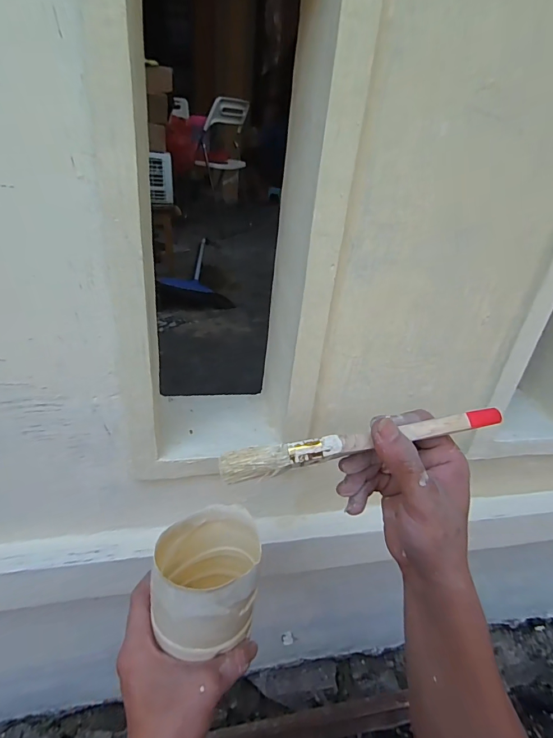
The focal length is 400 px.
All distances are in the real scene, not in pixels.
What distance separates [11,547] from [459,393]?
584mm

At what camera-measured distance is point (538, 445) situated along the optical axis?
585 millimetres

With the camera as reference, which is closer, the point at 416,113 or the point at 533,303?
the point at 416,113

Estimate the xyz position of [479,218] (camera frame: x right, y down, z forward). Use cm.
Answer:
(20.0, -14.8, 39.6)

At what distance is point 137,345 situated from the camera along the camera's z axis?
38.6 cm

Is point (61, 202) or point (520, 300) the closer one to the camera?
point (61, 202)

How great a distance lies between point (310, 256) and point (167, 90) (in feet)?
5.174

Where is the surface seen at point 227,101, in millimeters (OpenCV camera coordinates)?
(-279, -1517, 2284)

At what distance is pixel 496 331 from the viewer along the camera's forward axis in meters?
0.473

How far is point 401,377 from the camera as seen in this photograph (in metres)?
0.485

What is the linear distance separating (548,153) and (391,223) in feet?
0.523

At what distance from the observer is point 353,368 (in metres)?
0.459

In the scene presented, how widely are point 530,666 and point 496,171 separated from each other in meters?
1.105

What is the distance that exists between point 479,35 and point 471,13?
17 mm

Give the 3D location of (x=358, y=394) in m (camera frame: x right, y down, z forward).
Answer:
(0.097, 0.030, 0.480)

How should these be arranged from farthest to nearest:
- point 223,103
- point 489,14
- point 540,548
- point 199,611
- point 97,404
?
point 223,103 > point 540,548 > point 97,404 > point 489,14 > point 199,611

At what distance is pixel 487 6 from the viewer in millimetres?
317

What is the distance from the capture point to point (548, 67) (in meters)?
0.344

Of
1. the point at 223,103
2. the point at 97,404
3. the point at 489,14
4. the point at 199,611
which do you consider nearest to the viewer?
the point at 199,611

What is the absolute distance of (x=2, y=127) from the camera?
0.294 metres

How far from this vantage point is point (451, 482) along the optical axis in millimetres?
277

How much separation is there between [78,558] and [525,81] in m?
0.668

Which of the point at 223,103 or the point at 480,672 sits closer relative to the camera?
the point at 480,672
